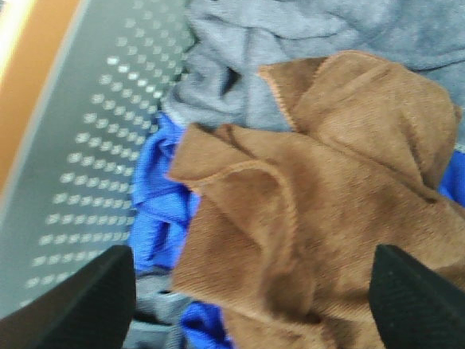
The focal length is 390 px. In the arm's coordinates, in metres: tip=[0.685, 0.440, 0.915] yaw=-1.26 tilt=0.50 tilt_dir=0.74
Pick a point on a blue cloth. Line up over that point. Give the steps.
Blue cloth: at (154, 204)
Going straight down, the gripper lands at: (276, 254)
Error right in the picture ≈ -0.090 m
Error up in the picture ≈ 0.021 m
Picture right, in the arm's axes = (cos(yaw), sin(yaw)) = (cos(-1.26), sin(-1.26)) = (0.306, -0.952)
Picture up, in the arm's axes = (-sin(yaw), cos(yaw)) = (0.952, 0.306)
Move = error right × picture right + error up × picture up = -0.090 × (0.306, -0.952) + 0.021 × (0.952, 0.306) = (-0.008, 0.092) m
Goal = tip + move = (0.685, 0.440) + (-0.008, 0.092) = (0.677, 0.532) m
Distance to move = √((-0.008)² + 0.092²) = 0.092 m
Lined up already (within 0.02 m)? 0.092 ≥ 0.02, so no
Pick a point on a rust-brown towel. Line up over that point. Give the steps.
Rust-brown towel: at (334, 196)
Going straight down, the gripper lands at: (276, 254)
Error right in the picture ≈ 0.024 m
Error up in the picture ≈ 0.026 m
Picture right, in the arm's axes = (cos(yaw), sin(yaw)) = (cos(-1.26), sin(-1.26)) = (0.306, -0.952)
Picture up, in the arm's axes = (-sin(yaw), cos(yaw)) = (0.952, 0.306)
Move = error right × picture right + error up × picture up = 0.024 × (0.306, -0.952) + 0.026 × (0.952, 0.306) = (0.032, -0.015) m
Goal = tip + move = (0.685, 0.440) + (0.032, -0.015) = (0.717, 0.425) m
Distance to move = √(0.032² + (-0.015)²) = 0.035 m
Lined up already (within 0.02 m)? 0.035 ≥ 0.02, so no
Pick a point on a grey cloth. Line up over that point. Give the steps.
Grey cloth: at (318, 29)
Going straight down, the gripper lands at: (276, 254)
Error right in the picture ≈ 0.013 m
Error up in the picture ≈ 0.140 m
Picture right, in the arm's axes = (cos(yaw), sin(yaw)) = (cos(-1.26), sin(-1.26)) = (0.306, -0.952)
Picture up, in the arm's axes = (-sin(yaw), cos(yaw)) = (0.952, 0.306)
Move = error right × picture right + error up × picture up = 0.013 × (0.306, -0.952) + 0.140 × (0.952, 0.306) = (0.137, 0.030) m
Goal = tip + move = (0.685, 0.440) + (0.137, 0.030) = (0.822, 0.470) m
Distance to move = √(0.137² + 0.030²) = 0.140 m
Lined up already (within 0.02 m)? 0.140 ≥ 0.02, so no
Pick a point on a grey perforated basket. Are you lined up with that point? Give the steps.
Grey perforated basket: at (88, 155)
Going straight down, the gripper lands at: (276, 254)
Error right in the picture ≈ -0.099 m
Error up in the picture ≈ 0.045 m
Picture right, in the arm's axes = (cos(yaw), sin(yaw)) = (cos(-1.26), sin(-1.26)) = (0.306, -0.952)
Picture up, in the arm's axes = (-sin(yaw), cos(yaw)) = (0.952, 0.306)
Move = error right × picture right + error up × picture up = -0.099 × (0.306, -0.952) + 0.045 × (0.952, 0.306) = (0.013, 0.108) m
Goal = tip + move = (0.685, 0.440) + (0.013, 0.108) = (0.698, 0.548) m
Distance to move = √(0.013² + 0.108²) = 0.109 m
Lined up (within 0.02 m)? 0.109 ≥ 0.02, so no
